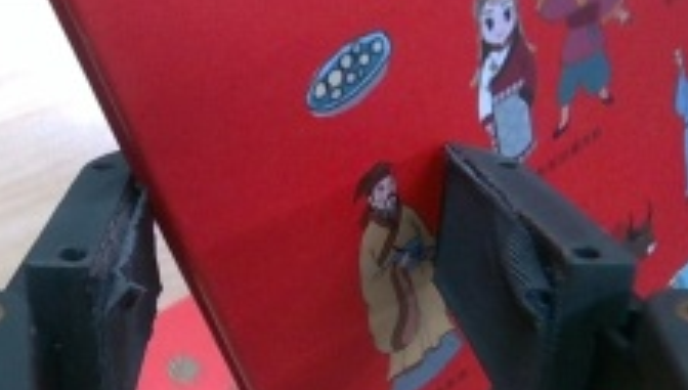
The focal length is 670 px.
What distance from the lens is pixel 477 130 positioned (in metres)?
0.103

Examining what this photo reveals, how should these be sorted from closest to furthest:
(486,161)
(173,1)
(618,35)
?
1. (173,1)
2. (486,161)
3. (618,35)

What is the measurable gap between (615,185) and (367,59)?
7.0 centimetres

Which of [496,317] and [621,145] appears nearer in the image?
[496,317]

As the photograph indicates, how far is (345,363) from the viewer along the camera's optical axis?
100mm

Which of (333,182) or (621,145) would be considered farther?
(621,145)

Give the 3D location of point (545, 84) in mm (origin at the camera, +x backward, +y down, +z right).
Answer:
(-108, -17, 30)

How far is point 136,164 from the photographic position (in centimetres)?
7.3

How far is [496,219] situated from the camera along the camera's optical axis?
84 mm

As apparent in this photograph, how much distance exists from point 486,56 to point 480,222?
0.086 feet

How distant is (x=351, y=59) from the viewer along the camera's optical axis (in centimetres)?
8.5

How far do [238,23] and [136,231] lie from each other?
0.027 metres

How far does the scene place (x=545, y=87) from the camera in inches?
4.28

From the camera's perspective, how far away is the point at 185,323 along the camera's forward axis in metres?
0.246

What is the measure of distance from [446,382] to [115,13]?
8.3cm

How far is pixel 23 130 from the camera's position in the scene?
326mm

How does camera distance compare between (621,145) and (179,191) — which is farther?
(621,145)

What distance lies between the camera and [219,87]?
0.075 metres

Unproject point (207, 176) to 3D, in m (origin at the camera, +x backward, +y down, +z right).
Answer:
(-0.077, -0.002, -0.016)

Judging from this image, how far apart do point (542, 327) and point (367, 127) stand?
1.28 inches

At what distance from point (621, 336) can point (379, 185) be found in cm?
3.5

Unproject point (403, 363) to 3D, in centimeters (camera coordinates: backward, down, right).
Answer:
(-10.8, 2.6, 0.9)

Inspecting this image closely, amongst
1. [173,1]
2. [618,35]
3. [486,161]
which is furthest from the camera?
[618,35]
